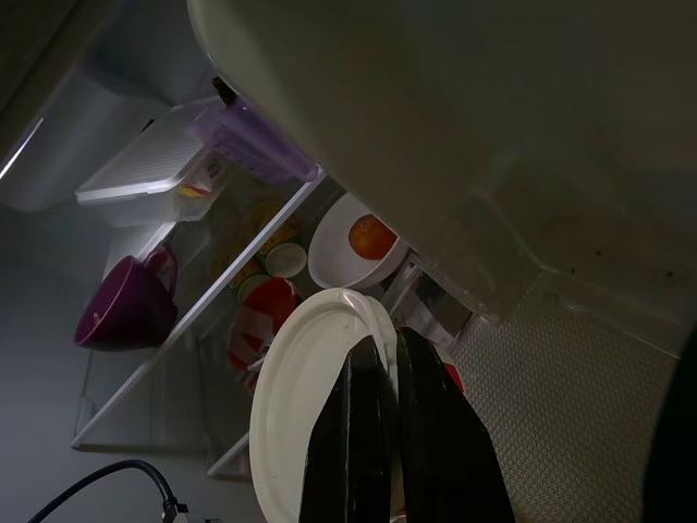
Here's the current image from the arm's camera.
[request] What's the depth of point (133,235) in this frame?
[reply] 47.4 cm
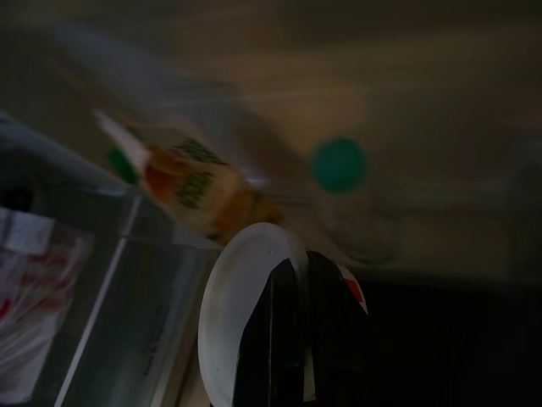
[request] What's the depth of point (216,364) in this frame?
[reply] 13.9 cm
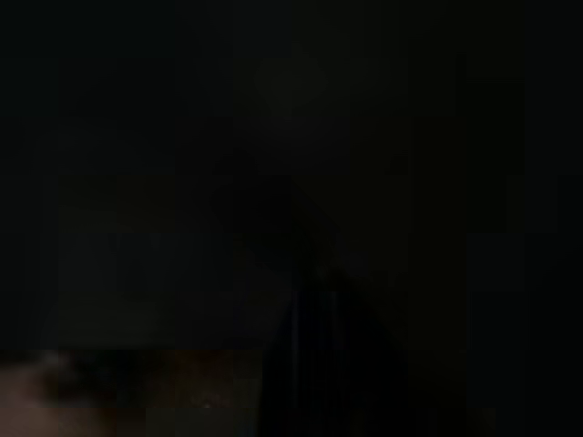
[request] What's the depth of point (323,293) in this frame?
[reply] 8.8 cm
